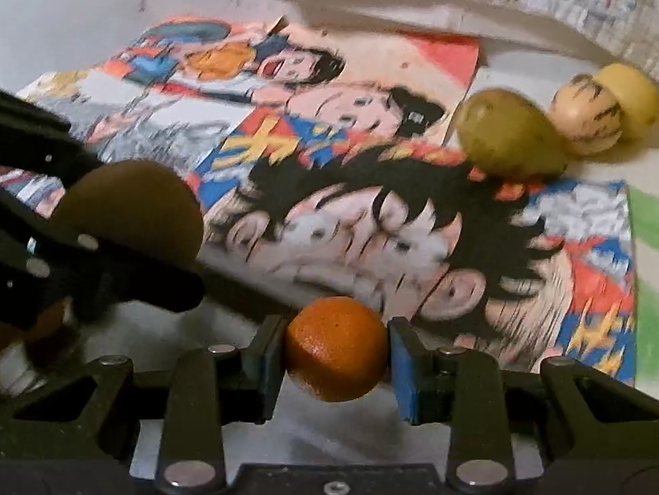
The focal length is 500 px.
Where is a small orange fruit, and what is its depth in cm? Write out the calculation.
Position in the image: (336, 347)
Opposite edges: (336, 297), (336, 401)
Apparent size = 401 - 297 = 104 px
Actual size: about 3.0 cm
Depth = focal length * actual size / apparent size = 500 * 3.0 / 104 = 14.4 cm
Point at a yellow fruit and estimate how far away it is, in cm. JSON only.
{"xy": [636, 94], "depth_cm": 29.3}
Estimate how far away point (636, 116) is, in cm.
29.3
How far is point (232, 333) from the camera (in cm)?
20.9
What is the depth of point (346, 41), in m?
0.459
